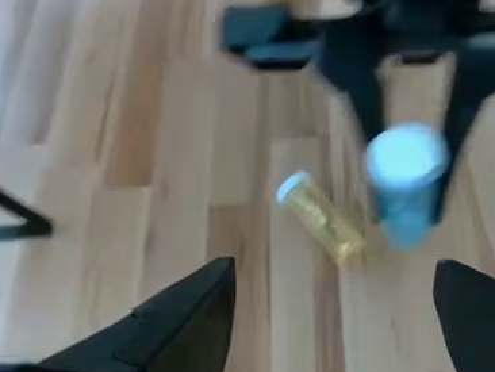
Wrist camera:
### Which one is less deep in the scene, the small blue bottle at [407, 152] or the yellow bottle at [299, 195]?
The small blue bottle.

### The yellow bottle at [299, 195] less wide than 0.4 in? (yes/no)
No.

